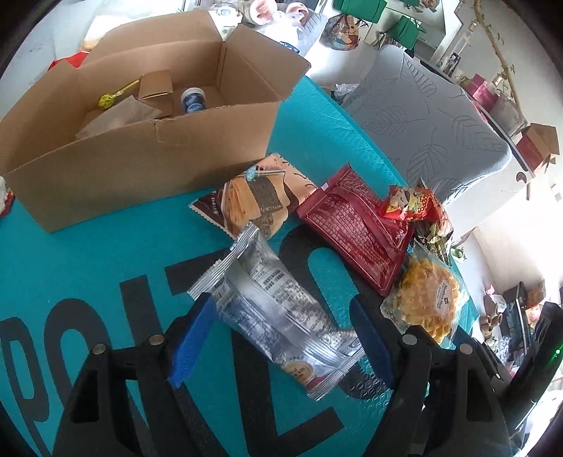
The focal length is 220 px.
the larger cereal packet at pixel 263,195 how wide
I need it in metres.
0.053 metres
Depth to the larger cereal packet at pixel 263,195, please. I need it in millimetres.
169 millimetres
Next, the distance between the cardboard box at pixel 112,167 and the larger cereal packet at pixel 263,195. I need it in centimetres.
11.9 centimetres
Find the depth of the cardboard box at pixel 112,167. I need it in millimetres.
109 millimetres
